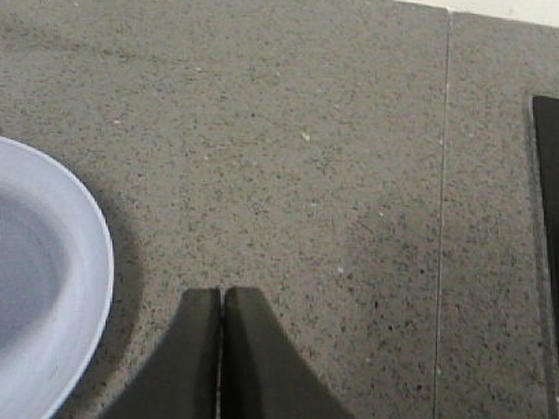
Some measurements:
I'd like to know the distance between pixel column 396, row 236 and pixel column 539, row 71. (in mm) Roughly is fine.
218 millimetres

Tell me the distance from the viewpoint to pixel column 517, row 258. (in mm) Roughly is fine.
416 millimetres

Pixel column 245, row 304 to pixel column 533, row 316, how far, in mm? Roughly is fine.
317 millimetres

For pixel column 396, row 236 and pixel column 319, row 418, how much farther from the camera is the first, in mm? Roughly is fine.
338 millimetres

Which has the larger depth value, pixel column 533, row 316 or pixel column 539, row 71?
Pixel column 539, row 71

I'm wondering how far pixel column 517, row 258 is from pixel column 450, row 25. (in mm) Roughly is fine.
242 millimetres

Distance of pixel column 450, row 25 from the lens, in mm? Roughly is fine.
575 millimetres

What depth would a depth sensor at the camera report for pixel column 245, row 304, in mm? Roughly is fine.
110 millimetres

